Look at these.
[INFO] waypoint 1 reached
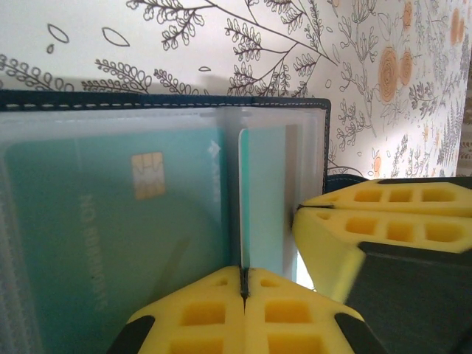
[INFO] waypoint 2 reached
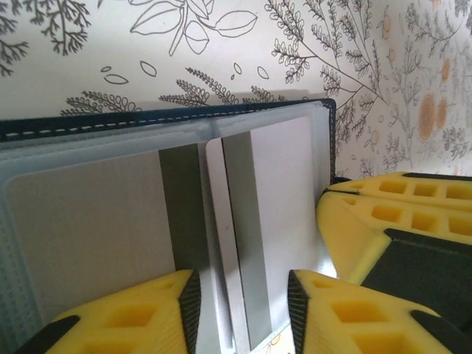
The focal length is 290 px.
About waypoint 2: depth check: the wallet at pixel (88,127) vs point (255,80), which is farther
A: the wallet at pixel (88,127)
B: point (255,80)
B

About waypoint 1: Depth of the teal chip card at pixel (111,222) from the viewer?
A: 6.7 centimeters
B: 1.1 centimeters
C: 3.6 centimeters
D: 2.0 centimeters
A

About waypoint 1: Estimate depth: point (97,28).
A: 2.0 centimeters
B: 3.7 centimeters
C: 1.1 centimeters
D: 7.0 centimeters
D

